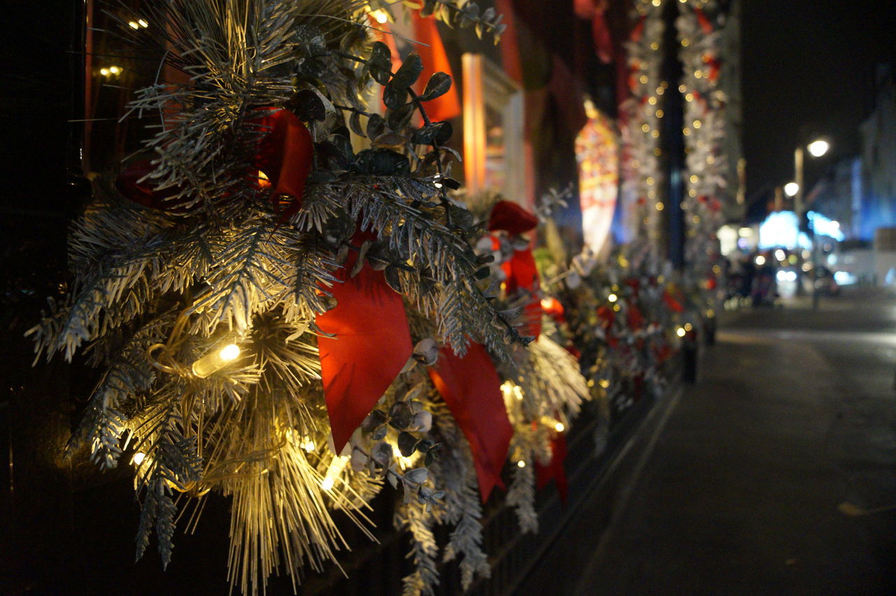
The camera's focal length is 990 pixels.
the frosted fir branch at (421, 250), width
7.3 cm.

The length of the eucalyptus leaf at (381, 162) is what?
4.2 cm.

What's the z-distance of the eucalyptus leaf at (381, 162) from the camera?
75.5 cm.

